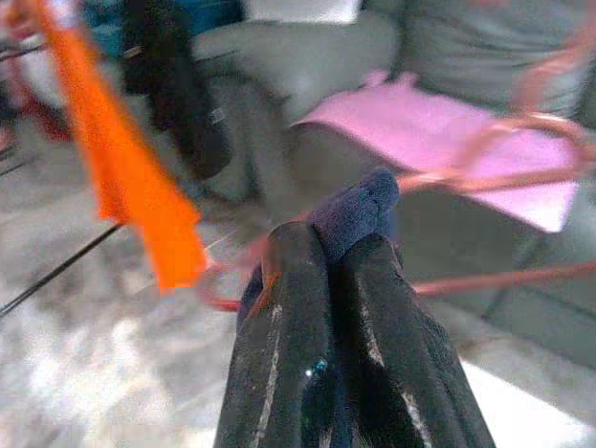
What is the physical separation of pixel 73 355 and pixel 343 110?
84.1 centimetres

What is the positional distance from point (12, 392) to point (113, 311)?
25.1 centimetres

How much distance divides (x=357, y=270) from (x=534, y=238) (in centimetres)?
75.0

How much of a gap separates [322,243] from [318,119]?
0.792 metres

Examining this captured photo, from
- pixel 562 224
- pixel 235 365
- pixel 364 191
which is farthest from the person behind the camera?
pixel 562 224

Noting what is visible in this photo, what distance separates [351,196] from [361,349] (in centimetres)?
3.7

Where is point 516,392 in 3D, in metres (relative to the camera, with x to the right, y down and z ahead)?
(0.484, 0.373, 0.854)

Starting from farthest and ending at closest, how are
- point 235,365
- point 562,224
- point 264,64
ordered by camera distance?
point 264,64 > point 562,224 > point 235,365

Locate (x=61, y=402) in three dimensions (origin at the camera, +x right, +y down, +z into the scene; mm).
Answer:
(-501, 379, 822)

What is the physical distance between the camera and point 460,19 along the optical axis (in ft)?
3.416

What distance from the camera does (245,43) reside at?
0.927 meters

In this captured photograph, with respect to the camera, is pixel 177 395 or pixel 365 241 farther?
pixel 177 395

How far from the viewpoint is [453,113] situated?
949 millimetres

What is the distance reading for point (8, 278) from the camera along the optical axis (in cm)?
108.5

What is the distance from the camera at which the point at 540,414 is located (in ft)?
2.687

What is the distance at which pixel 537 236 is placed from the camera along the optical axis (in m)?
0.691

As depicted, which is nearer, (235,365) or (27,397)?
(235,365)

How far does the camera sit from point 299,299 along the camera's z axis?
0.065 metres

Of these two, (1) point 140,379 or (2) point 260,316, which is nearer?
(2) point 260,316

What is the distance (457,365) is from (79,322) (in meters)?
1.085

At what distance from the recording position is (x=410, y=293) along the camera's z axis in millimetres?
69

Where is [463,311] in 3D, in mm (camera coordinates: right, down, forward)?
(416, 221, 972)

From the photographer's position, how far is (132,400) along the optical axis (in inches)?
32.39
